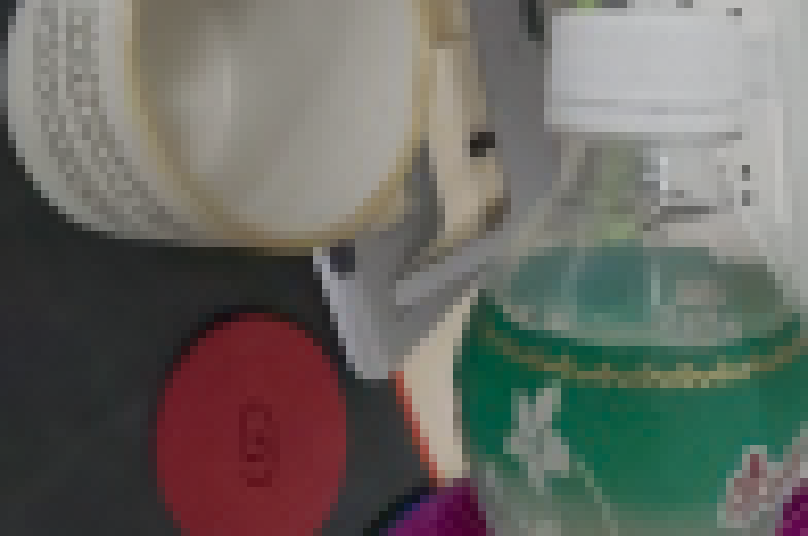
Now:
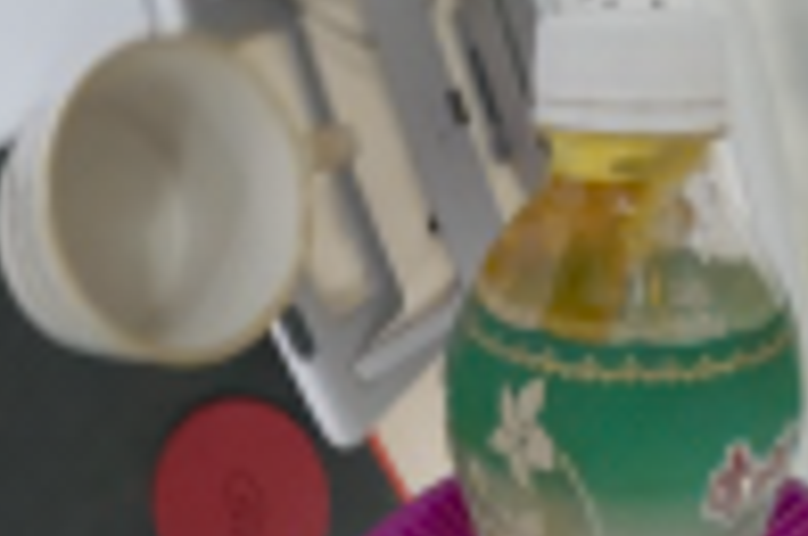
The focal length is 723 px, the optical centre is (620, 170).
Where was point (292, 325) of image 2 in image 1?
[332, 233]
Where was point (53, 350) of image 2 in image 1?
[60, 224]
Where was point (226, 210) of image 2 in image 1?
[306, 76]
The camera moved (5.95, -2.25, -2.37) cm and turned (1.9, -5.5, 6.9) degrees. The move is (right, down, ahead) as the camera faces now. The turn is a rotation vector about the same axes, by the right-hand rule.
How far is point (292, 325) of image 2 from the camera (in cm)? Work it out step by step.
Same point in image 1: (332, 233)
Lens distortion: too large to triangulate
Depth by eye: about 26.6 cm
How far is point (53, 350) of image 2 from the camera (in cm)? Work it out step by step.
Same point in image 1: (60, 224)
Lens distortion: too large to triangulate
Depth by eye: about 17.7 cm
